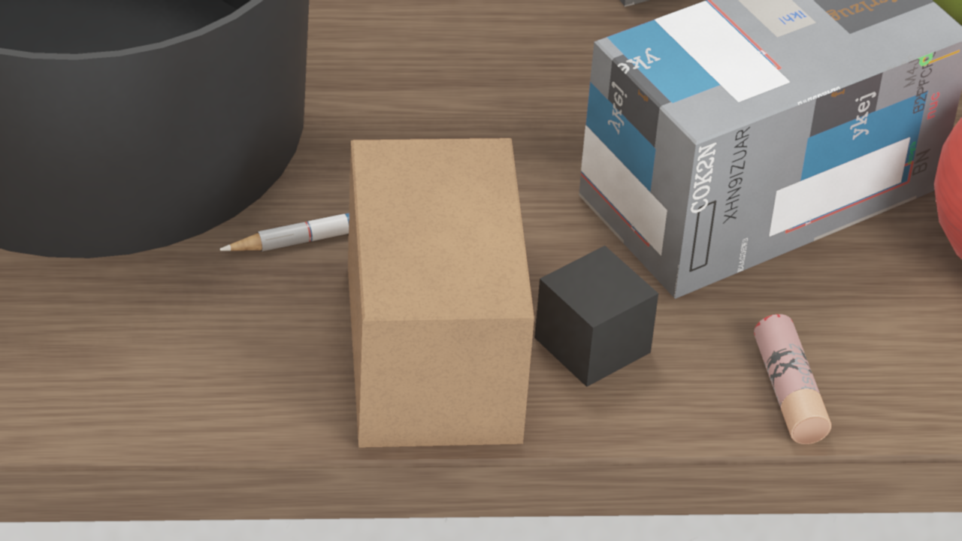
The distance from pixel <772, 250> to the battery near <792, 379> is 7.4 cm.
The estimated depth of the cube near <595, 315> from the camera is 96.8 cm.
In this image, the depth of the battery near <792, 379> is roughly 97.3 cm.
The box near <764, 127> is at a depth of 98.2 cm.
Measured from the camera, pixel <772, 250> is 103.2 cm away.
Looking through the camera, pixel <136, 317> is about 99.8 cm away.
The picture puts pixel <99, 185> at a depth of 99.4 cm.
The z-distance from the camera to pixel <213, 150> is 100.6 cm.
